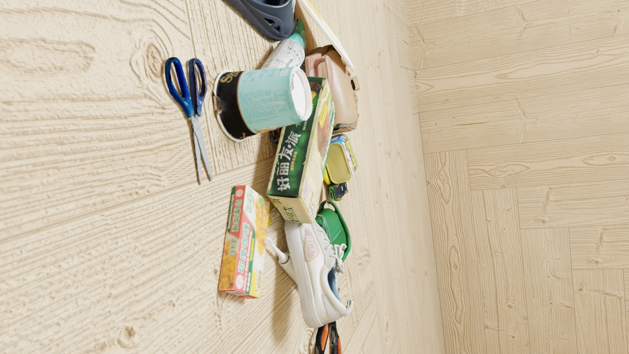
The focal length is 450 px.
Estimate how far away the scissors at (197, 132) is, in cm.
58.8
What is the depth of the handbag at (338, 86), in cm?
102.8
